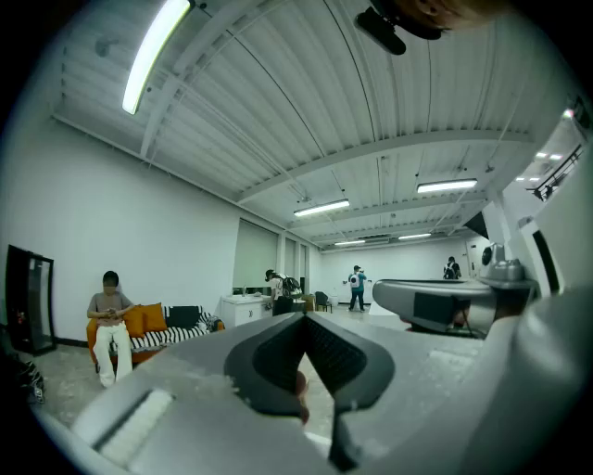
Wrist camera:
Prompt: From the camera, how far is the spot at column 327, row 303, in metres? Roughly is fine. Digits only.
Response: 3.9

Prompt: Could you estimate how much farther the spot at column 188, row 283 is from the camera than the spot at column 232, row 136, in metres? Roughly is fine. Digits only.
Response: 0.4

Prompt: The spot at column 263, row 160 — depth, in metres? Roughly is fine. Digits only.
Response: 1.9

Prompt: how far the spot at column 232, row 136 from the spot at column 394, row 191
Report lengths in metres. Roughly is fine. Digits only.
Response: 2.9

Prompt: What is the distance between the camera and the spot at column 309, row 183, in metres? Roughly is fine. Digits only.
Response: 2.4

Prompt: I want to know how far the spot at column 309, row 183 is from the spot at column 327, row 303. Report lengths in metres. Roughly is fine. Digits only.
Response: 3.3

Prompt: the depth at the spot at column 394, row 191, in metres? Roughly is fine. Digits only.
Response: 2.4

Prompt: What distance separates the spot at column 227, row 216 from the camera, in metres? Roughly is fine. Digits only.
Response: 2.7

